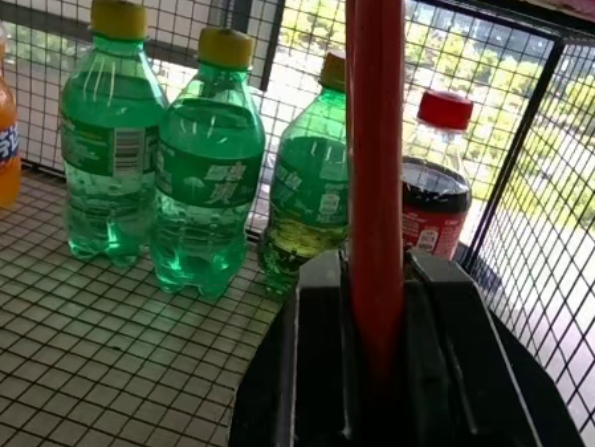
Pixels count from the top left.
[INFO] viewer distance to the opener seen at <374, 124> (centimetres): 6.5
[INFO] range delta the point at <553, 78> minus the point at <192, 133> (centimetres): 5.7
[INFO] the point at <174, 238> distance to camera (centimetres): 31.8
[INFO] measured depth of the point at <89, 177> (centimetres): 31.2
